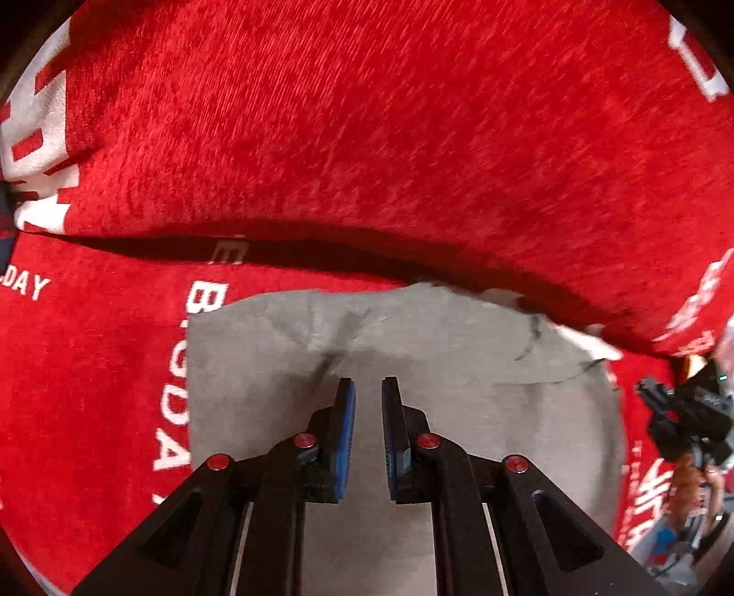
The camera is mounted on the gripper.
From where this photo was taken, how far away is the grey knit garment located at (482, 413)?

215 mm

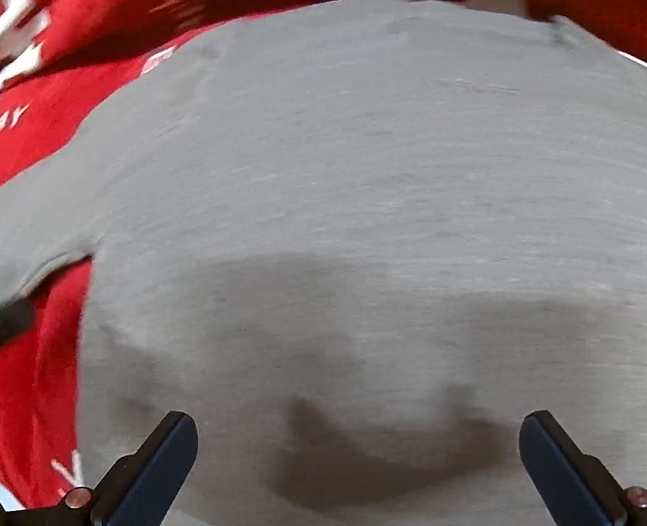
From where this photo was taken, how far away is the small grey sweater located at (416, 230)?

179 mm

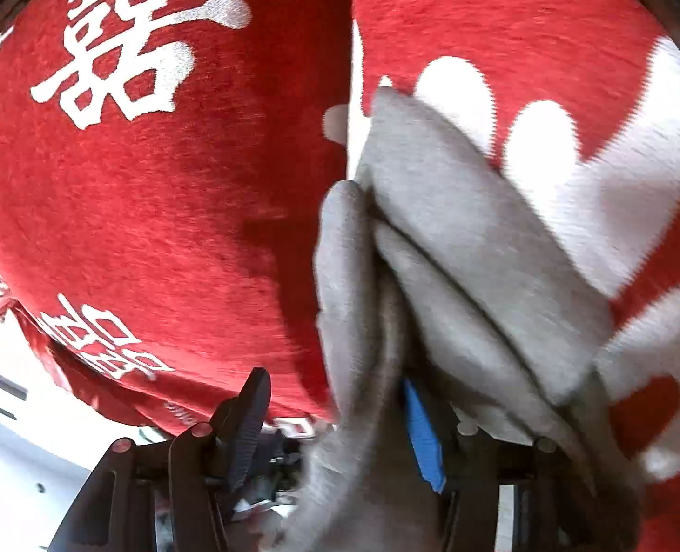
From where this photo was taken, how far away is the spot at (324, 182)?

227 mm

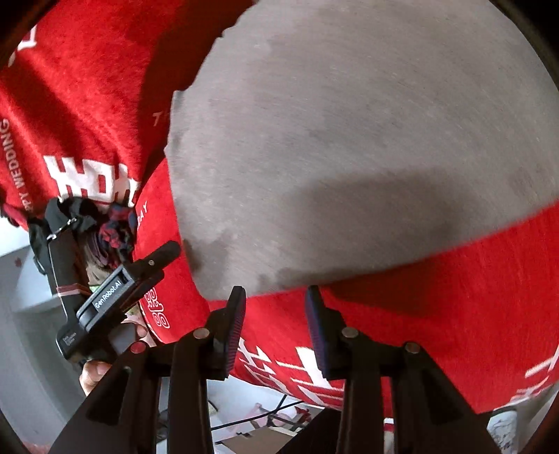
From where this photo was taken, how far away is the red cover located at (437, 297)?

92 mm

